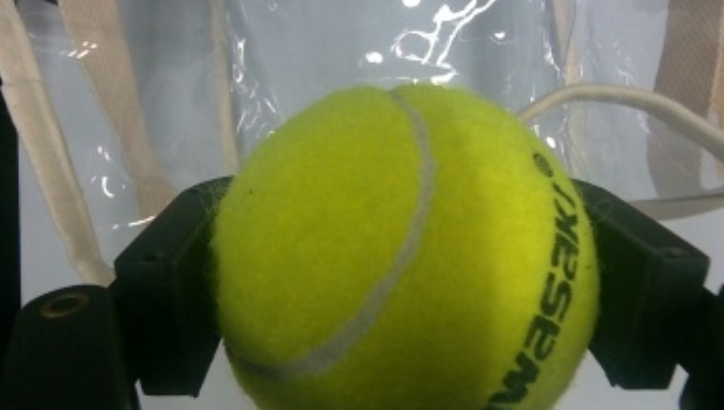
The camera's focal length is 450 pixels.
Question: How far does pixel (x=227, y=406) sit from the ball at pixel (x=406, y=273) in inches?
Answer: 11.5 in

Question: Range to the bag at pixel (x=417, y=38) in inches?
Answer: 13.0 in

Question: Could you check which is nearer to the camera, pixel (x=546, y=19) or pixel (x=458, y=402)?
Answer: Pixel (x=458, y=402)

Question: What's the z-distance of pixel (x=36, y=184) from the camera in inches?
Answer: 12.7 in

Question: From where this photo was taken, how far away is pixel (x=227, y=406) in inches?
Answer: 12.0 in

